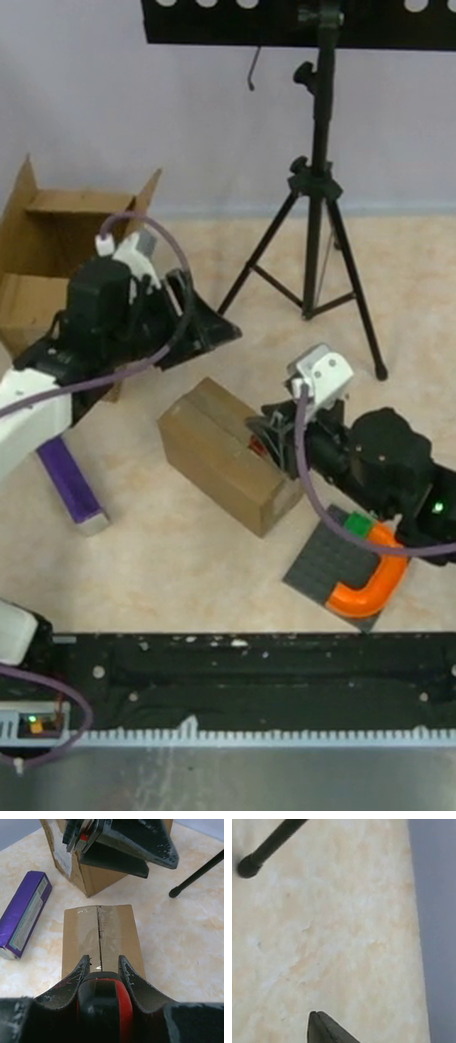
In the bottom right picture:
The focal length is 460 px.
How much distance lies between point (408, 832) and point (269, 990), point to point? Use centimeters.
40
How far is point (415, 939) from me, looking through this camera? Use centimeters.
75
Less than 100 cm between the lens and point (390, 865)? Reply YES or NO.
YES.
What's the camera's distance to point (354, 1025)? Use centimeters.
58
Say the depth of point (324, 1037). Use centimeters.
12
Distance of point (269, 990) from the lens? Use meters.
0.45
